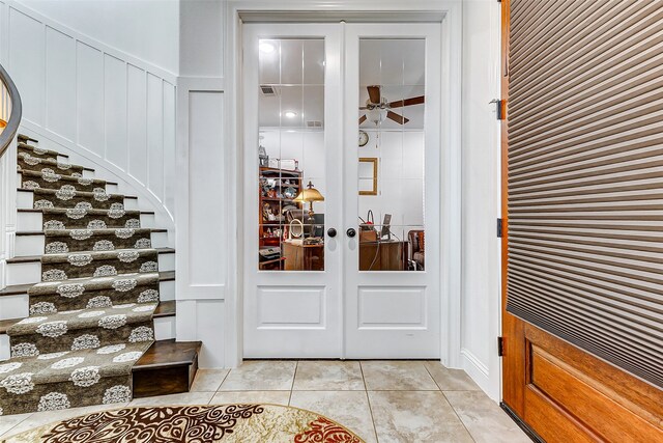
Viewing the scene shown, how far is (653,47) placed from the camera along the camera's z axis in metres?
0.93

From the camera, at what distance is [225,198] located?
2.13m

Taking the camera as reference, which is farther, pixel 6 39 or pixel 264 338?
pixel 6 39

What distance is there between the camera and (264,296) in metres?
2.31

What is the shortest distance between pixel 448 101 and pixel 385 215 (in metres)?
0.94

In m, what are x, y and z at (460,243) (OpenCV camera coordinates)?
(0.92, 0.15, 2.16)

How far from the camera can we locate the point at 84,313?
202cm

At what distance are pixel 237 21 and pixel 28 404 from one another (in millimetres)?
2632

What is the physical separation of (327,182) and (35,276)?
2.22 m

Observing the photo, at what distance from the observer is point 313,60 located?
228 centimetres

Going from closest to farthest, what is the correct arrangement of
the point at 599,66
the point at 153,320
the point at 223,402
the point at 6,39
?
the point at 599,66, the point at 223,402, the point at 153,320, the point at 6,39

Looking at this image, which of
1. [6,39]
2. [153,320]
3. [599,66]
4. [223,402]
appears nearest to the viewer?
[599,66]

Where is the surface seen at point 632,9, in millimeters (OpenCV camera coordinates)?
(974, -684, 981)

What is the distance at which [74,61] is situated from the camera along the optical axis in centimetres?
352

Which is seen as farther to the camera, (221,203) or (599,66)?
(221,203)

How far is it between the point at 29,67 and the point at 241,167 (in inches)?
131

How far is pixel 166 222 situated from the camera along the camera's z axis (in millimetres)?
3145

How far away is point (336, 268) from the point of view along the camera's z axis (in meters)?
2.30

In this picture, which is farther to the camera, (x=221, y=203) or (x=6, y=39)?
(x=6, y=39)

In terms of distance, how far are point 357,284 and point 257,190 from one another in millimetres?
1045

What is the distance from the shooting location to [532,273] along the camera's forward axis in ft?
4.73

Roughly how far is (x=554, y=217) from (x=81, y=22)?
16.5 ft

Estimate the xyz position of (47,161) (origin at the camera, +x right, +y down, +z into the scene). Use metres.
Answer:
(-2.84, -0.60, 3.03)
